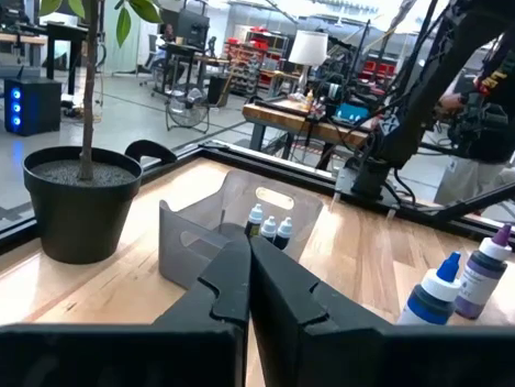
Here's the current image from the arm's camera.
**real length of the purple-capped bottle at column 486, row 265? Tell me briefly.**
It comes to about 122 mm.

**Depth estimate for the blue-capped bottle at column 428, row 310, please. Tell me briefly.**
Its depth is about 306 mm.

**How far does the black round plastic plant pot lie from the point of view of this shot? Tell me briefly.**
Somewhere near 342 mm.

